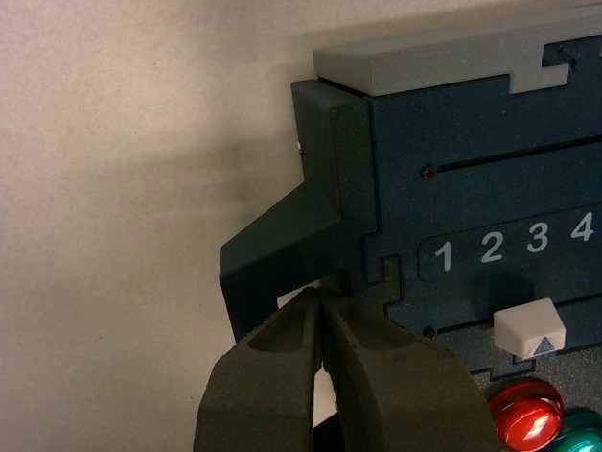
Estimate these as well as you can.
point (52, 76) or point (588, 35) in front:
point (588, 35)
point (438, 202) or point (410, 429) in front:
point (410, 429)
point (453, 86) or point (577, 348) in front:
point (453, 86)
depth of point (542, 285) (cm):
14.1
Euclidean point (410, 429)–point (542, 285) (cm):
9.6
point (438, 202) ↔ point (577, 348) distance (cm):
8.8
